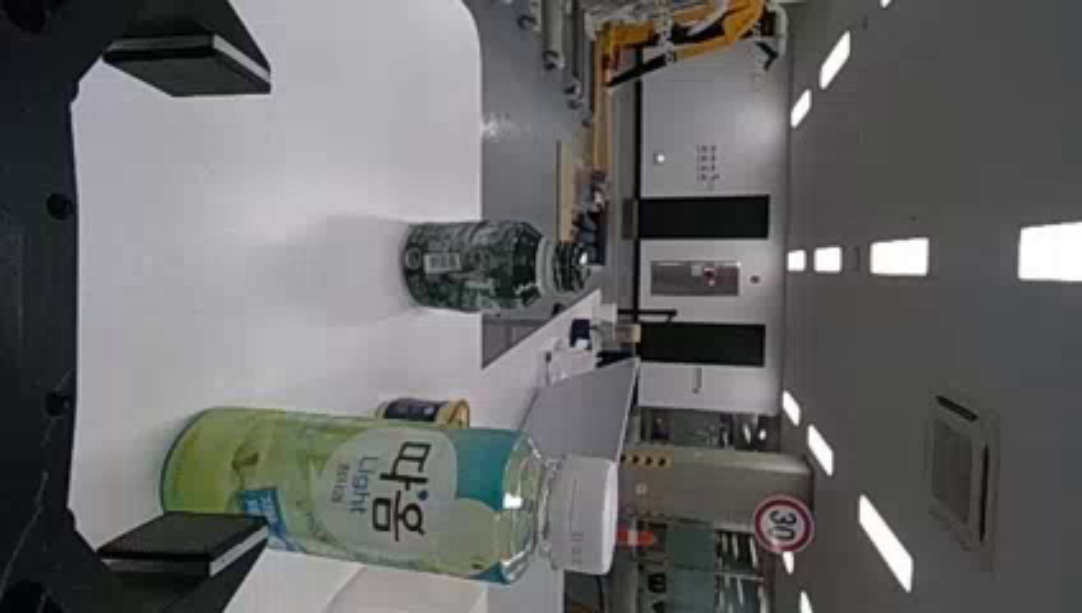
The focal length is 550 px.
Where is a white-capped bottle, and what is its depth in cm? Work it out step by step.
Pixel: (368, 491)
Edge pixels: (383, 563), (397, 421)
Apparent size = √((397 - 383)² + (563 - 421)²) = 143 px
Real size ≈ 5.1 cm
Distance = focal length × real size / apparent size = 550 × 5.1 / 143 = 19.6 cm
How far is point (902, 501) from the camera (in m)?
4.23
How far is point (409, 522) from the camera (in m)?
0.19
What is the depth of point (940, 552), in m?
3.67
